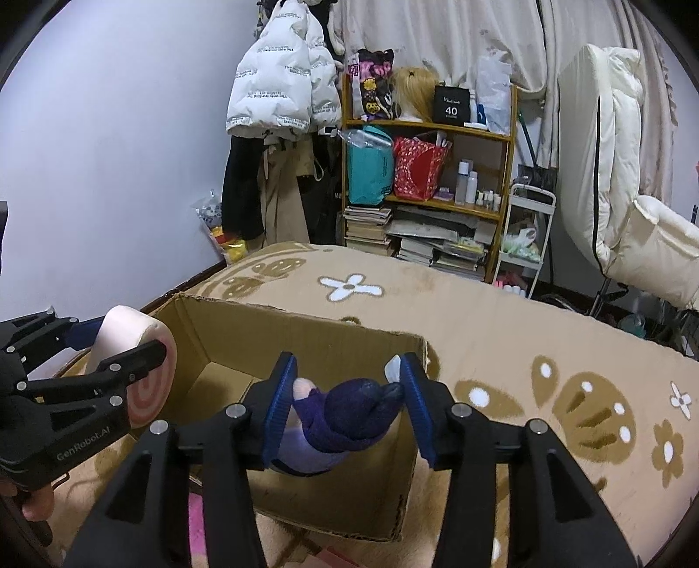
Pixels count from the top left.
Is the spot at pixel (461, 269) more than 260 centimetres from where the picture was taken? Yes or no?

no

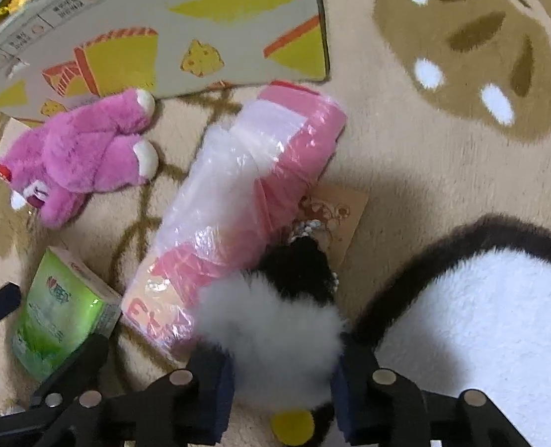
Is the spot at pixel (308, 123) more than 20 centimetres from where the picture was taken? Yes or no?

no

